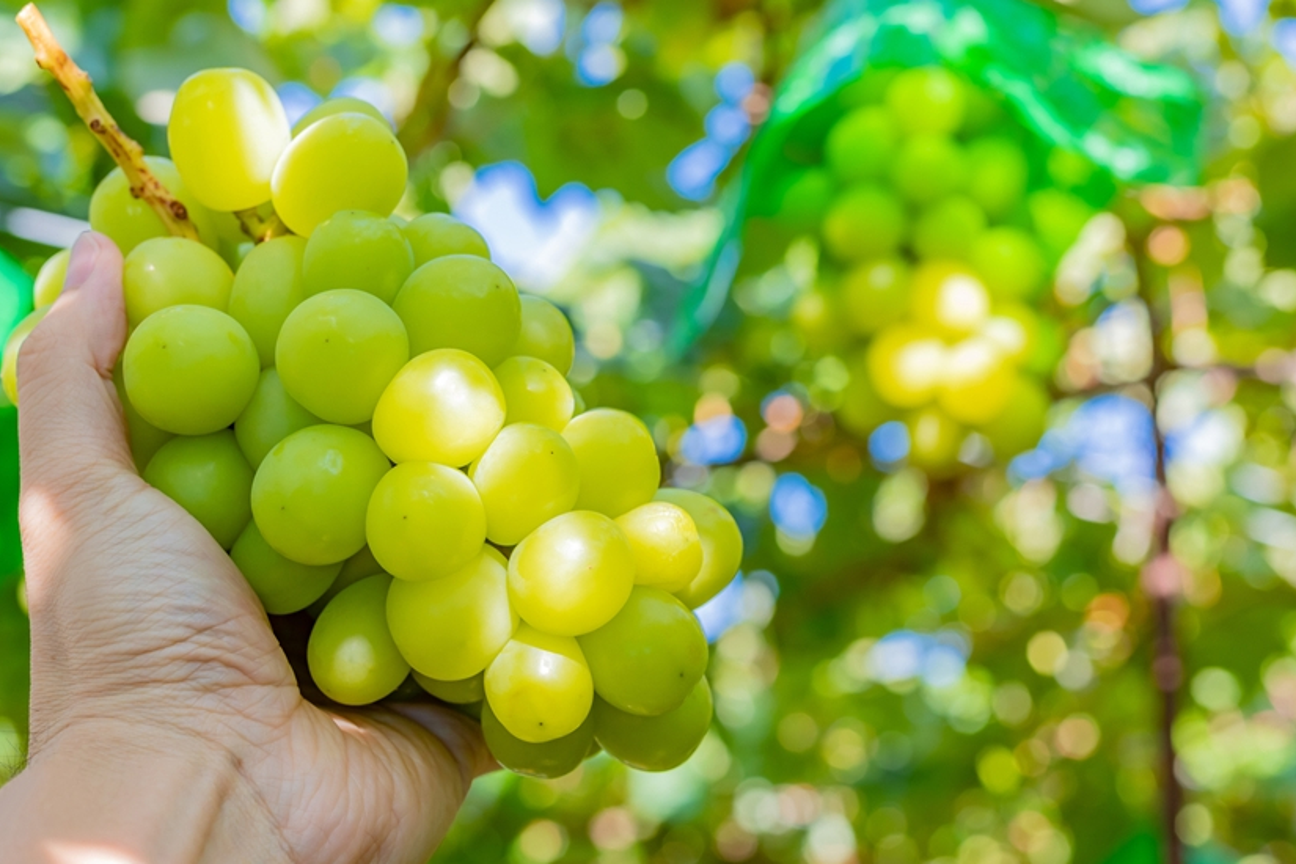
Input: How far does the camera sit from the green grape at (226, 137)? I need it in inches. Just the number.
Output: 11.7
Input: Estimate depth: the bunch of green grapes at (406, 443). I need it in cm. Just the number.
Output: 27.5
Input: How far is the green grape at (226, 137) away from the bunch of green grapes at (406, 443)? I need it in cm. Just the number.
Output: 7.9
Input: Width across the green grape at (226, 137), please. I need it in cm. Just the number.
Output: 2.5
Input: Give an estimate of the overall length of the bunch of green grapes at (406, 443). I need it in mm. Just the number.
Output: 159
